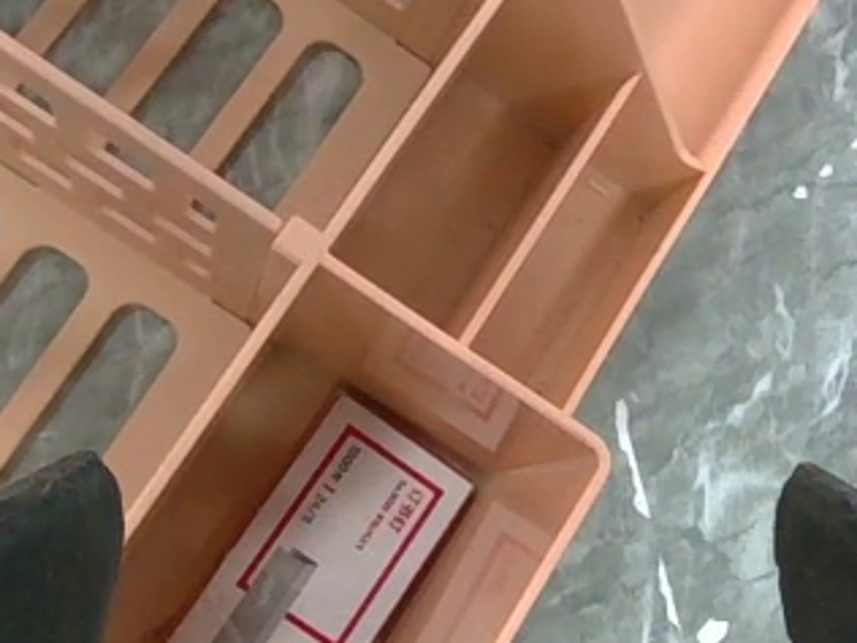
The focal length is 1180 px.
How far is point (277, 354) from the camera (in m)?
0.27
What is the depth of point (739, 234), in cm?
31.6
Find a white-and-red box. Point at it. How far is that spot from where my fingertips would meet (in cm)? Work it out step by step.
Where the fingertips would meet: pixel (442, 484), depth ≈ 14.9 cm
White-and-red box: pixel (280, 625), depth ≈ 25.3 cm
Forward = object depth - fingertip depth = 25.3 - 14.9 = 10.4 cm
Right of the fingertips ≈ -3.9 cm
Down from the fingertips ≈ 4.3 cm
Straight-line distance = √(forward² + right² + down²) = √(10.4² + (-3.9)² + 4.3²) = 11.9 cm
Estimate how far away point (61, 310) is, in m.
0.27
